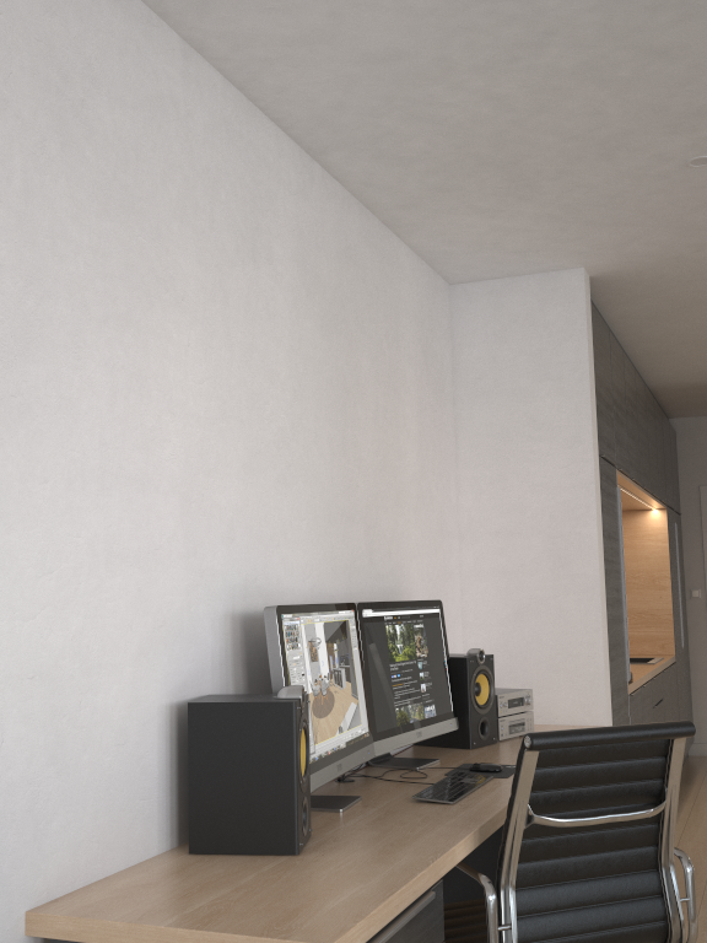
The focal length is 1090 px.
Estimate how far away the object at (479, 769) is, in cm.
342.3
